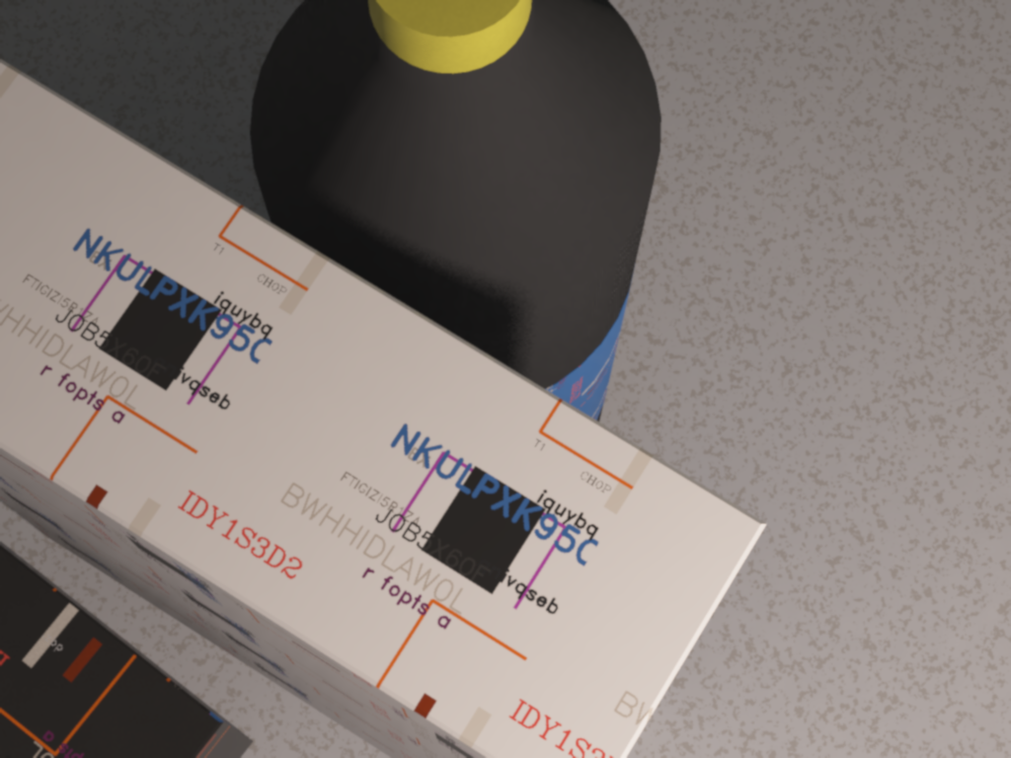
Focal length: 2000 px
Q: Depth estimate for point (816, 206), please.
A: Roughly 67.0 cm.
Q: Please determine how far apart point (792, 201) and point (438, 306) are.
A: Roughly 28.3 cm.
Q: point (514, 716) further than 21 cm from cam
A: Yep.
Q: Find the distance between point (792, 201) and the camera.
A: Roughly 67.0 cm.
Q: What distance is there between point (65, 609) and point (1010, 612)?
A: Roughly 29.4 cm.
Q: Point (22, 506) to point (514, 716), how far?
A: Roughly 23.6 cm.
